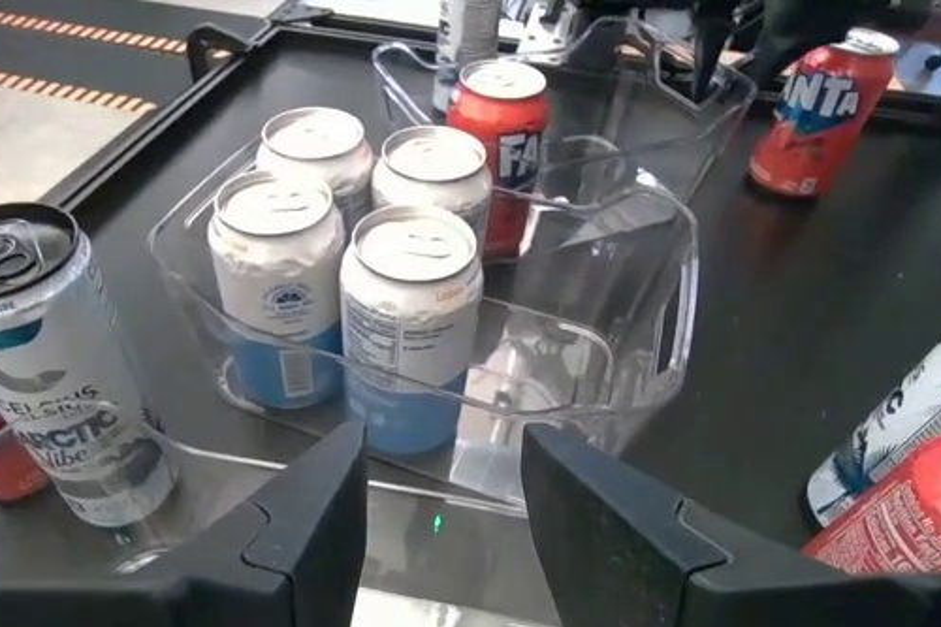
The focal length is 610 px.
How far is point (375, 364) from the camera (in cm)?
28.7
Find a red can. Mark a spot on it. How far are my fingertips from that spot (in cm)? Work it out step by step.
Where the fingertips would meet: pixel (454, 451), depth ≈ 11.0 cm
Red can: pixel (838, 81), depth ≈ 46.2 cm
Forward = object depth - fingertip depth = 46.2 - 11.0 = 35.2 cm
Right of the fingertips ≈ 32.8 cm
Down from the fingertips ≈ -22.0 cm
Straight-line distance = √(forward² + right² + down²) = √(35.2² + 32.8² + (-22.0)²) = 52.9 cm
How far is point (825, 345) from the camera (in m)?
0.414
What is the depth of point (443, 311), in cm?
26.3
